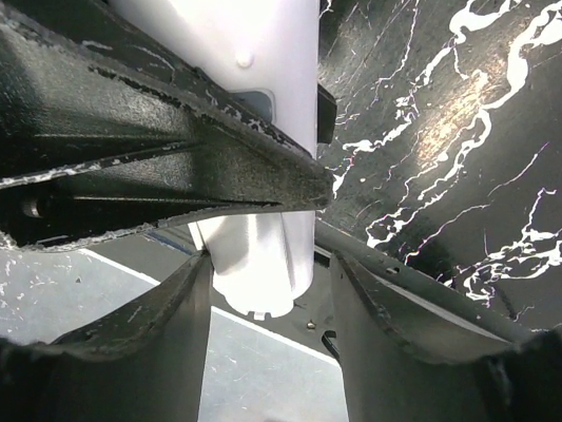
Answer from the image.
Input: How far from the camera would you say point x=176, y=358 is, in mm? Just the number.
Output: 93
Input: How far from the camera would you say point x=68, y=7 is, in mm? Just the number.
Output: 68
Input: How far from the camera would you say point x=233, y=92 is, in mm? Just the number.
Output: 89
